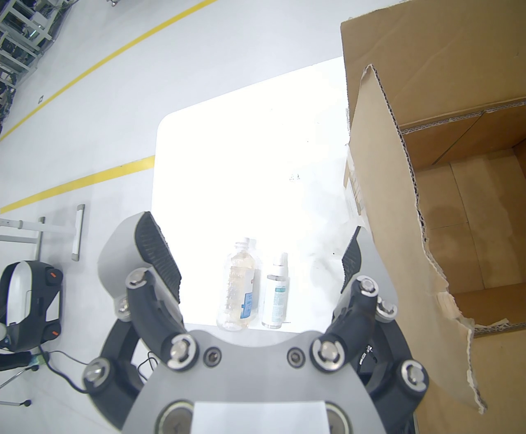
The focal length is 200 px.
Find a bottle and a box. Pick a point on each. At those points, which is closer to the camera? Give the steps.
Bottle: at (236, 303), depth ≈ 37.9 cm
Box: at (437, 181), depth ≈ 33.2 cm
Comparison: 33.2 < 37.9
Closer to the camera: box
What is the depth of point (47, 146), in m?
1.983
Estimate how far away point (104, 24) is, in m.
1.929
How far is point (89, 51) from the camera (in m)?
1.942
